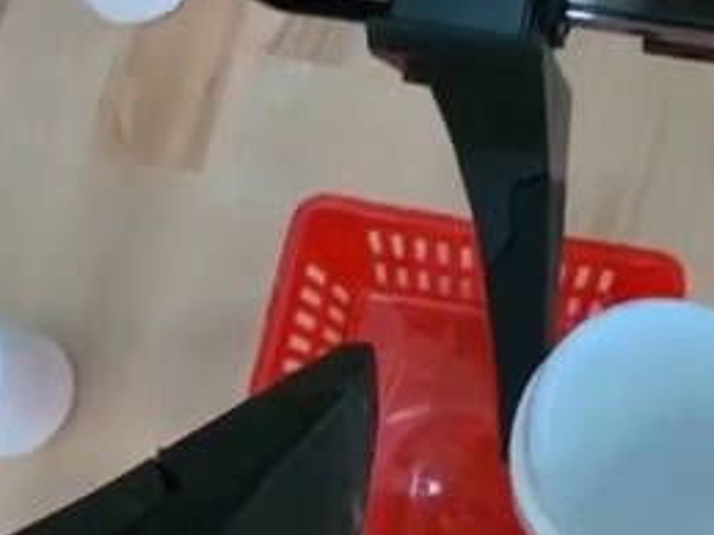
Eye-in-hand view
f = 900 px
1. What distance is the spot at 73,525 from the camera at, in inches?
2.7
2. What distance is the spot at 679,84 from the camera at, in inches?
12.4
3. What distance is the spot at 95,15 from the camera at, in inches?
13.9
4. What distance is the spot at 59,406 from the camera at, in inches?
12.2
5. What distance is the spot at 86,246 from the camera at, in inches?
13.0
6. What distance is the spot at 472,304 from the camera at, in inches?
11.9
